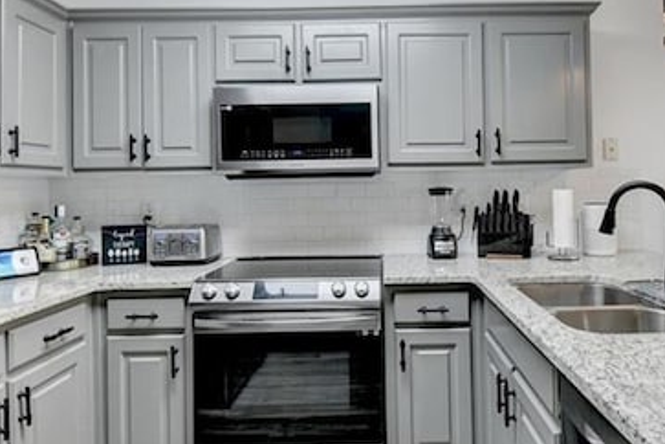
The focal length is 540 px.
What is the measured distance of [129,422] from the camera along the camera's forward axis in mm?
2407

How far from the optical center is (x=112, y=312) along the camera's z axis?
2370 millimetres

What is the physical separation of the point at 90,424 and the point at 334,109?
66.9 inches

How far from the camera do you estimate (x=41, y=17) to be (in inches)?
96.1

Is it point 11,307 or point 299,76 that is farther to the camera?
point 299,76

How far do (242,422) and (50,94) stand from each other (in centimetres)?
171

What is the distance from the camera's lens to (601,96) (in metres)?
2.83

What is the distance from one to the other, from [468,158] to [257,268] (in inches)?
45.2

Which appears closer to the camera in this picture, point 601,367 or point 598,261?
point 601,367

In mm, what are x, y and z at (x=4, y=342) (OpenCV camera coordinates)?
(-1051, 378, 1858)

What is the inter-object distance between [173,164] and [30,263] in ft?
2.45

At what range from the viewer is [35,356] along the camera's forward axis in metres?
2.01

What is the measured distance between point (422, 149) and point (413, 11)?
0.67 metres

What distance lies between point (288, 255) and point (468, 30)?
1502 millimetres

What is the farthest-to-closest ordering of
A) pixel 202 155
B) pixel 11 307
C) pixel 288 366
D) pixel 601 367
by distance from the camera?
pixel 202 155 → pixel 288 366 → pixel 11 307 → pixel 601 367

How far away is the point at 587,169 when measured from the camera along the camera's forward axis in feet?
9.40

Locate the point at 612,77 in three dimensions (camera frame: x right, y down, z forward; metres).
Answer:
(1.56, -0.80, 2.82)

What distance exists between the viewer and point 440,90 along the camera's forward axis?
2567 mm

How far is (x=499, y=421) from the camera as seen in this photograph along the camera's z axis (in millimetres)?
2018

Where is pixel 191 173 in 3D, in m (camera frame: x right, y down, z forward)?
(-0.75, -0.27, 2.92)

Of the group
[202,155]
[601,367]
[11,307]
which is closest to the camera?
[601,367]

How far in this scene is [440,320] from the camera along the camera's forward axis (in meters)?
2.32

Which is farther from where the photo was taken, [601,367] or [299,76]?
[299,76]
